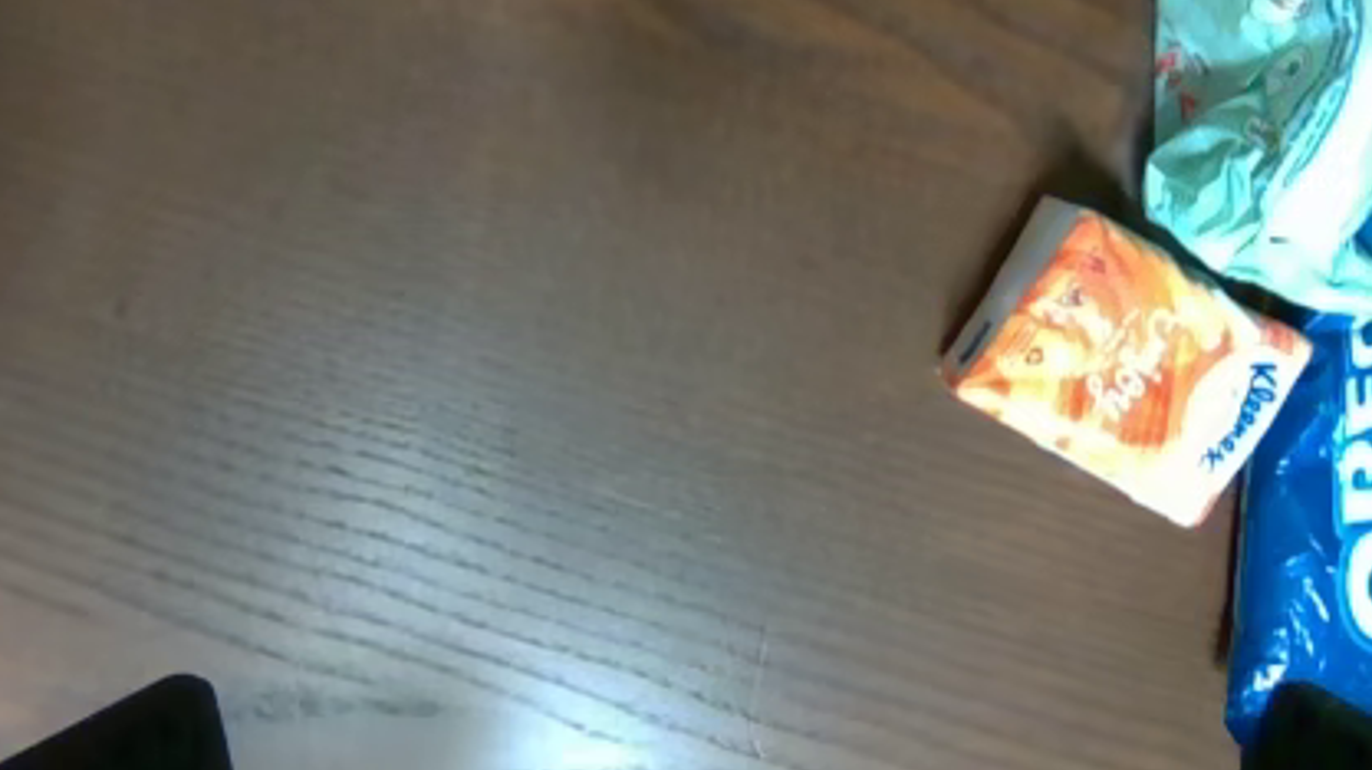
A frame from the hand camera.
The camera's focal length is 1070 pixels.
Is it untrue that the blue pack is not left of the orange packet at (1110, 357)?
No

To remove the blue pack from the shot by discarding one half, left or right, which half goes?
Right

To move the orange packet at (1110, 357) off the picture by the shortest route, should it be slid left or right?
Right

